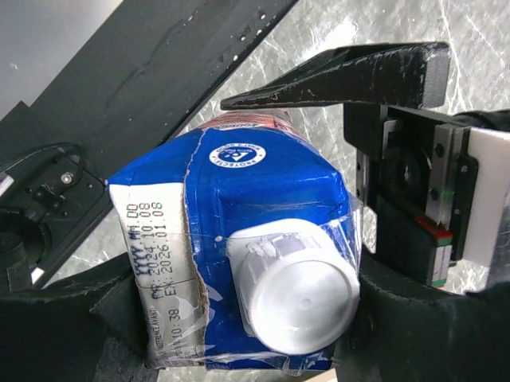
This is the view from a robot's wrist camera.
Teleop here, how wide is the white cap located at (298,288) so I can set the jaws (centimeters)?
3 cm

